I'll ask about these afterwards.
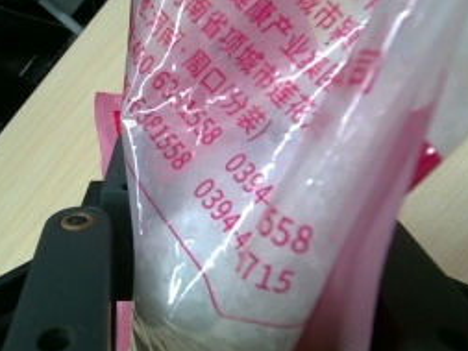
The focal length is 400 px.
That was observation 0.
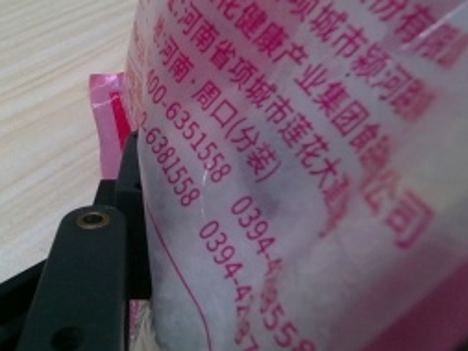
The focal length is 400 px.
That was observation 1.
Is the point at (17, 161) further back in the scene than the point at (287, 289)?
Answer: Yes.
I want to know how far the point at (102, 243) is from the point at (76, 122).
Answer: 10 centimeters.
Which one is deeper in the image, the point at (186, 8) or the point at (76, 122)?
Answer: The point at (76, 122).
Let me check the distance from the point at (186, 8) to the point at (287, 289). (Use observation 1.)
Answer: 5 centimeters.
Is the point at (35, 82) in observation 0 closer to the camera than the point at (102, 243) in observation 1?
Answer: No.
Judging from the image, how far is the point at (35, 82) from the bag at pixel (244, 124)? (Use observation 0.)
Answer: 217 centimeters.
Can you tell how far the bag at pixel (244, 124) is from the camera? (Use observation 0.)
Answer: 7 centimeters.
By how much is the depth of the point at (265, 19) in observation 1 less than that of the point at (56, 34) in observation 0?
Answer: 169 centimeters.
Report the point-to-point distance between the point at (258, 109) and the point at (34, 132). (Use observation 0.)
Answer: 40 centimeters.
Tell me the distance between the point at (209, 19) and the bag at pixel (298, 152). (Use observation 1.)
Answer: 3 centimeters.
